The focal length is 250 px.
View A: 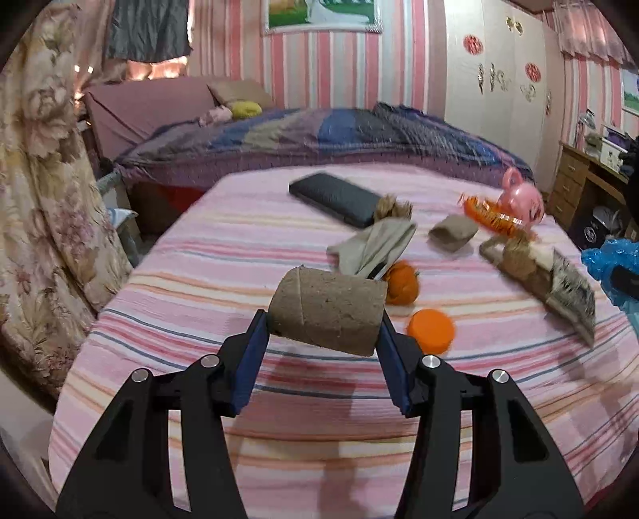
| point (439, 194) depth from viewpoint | 0.380 m |
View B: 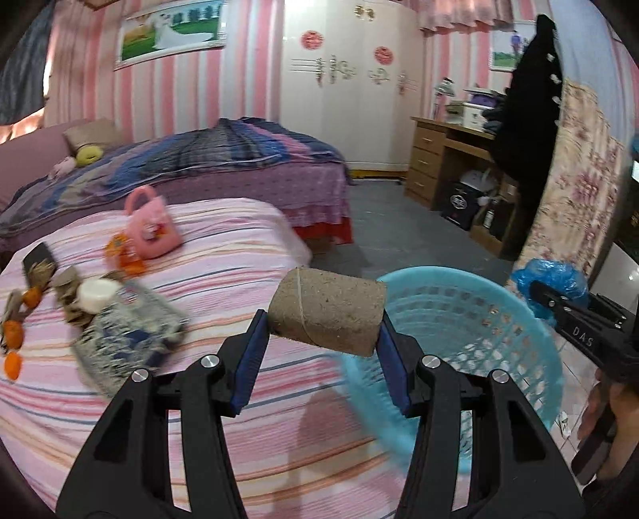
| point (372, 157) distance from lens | 2.432 m |
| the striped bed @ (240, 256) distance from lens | 0.296 m |
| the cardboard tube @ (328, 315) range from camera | 0.109 m |
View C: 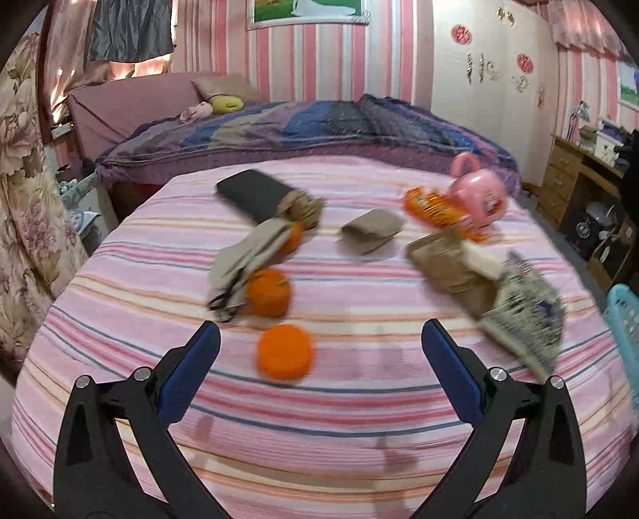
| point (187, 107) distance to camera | 1.698 m |
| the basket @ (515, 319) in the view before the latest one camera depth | 0.233 m |
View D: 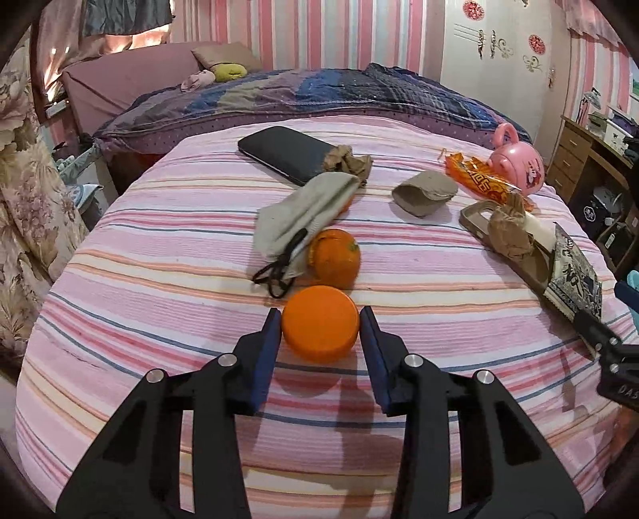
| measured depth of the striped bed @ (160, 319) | 0.138 m |
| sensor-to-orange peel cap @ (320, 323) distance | 0.112 m |
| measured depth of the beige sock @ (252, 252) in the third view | 0.193 m |
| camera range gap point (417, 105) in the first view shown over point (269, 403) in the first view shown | 2.104 m |
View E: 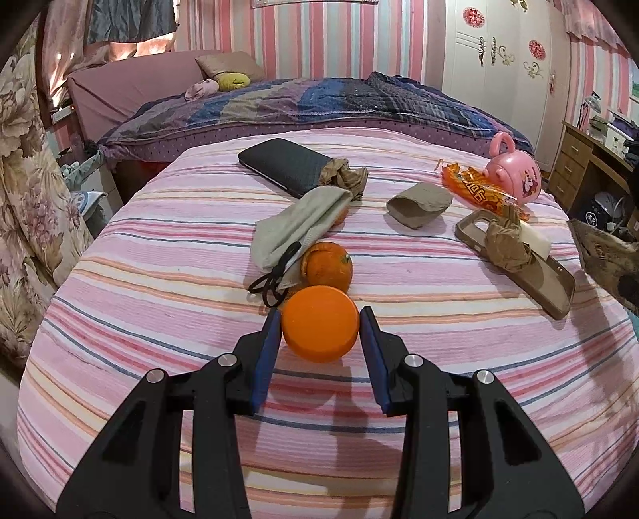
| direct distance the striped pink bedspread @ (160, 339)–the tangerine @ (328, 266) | 0.128 m |
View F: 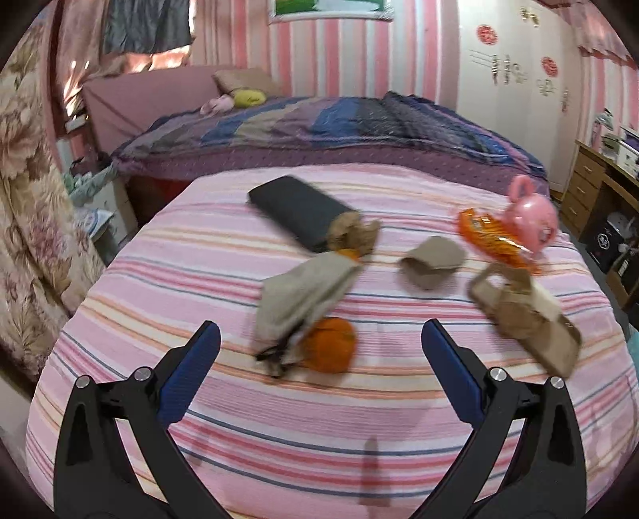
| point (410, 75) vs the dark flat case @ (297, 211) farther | Point (410, 75) |
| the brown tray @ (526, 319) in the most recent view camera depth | 0.137 m |
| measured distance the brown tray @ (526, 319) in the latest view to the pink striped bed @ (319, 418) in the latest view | 0.171 m |
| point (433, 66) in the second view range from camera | 1.925 m |
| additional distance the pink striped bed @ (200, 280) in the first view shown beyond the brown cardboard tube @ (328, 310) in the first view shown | 0.120 m |
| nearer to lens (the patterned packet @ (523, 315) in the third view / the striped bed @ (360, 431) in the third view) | The striped bed |
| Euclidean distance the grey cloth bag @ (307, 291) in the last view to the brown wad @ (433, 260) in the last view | 0.117 m |
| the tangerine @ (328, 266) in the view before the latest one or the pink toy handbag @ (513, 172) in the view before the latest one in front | The tangerine |
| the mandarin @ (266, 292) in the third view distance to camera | 0.181 m |
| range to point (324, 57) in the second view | 1.729 m |
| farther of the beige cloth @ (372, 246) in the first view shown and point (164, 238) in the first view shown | Point (164, 238) in the first view shown |
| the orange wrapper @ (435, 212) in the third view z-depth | 0.285 m |
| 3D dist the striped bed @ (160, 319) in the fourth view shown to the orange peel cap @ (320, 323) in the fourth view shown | 0.112 m |
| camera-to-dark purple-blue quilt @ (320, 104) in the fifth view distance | 0.757 m |
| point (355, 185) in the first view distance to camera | 0.376 m |
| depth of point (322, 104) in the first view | 2.402 m |
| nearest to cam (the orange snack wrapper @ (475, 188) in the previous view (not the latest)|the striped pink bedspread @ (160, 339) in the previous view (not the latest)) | The striped pink bedspread |
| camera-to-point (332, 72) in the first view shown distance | 2.165 m |
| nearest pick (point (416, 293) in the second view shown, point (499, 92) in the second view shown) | Point (416, 293) in the second view shown |
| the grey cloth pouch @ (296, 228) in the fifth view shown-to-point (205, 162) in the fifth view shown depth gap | 0.172 m |
